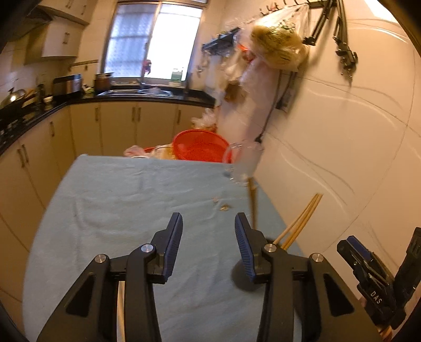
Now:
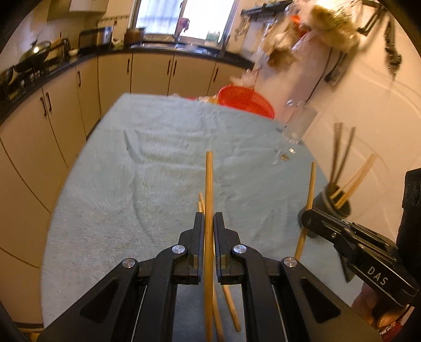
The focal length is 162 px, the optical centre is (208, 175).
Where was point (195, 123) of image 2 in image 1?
[133, 185]
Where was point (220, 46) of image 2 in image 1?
[185, 85]
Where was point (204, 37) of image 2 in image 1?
[169, 77]
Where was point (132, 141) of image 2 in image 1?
[79, 208]
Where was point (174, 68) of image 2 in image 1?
[139, 114]
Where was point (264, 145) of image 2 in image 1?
[202, 198]
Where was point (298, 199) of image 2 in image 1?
[234, 252]
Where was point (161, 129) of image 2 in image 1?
[102, 195]
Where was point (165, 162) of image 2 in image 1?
[101, 229]
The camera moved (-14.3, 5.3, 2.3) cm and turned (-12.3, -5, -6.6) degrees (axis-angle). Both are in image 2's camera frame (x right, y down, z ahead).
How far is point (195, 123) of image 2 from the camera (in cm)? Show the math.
In image 1: (133, 185)
Lens distortion: too large to triangulate
Depth by eye ≈ 43.1 cm
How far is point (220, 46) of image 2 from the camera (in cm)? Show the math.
In image 1: (185, 85)
Lens distortion: too large to triangulate
Depth by eye ≈ 141.2 cm
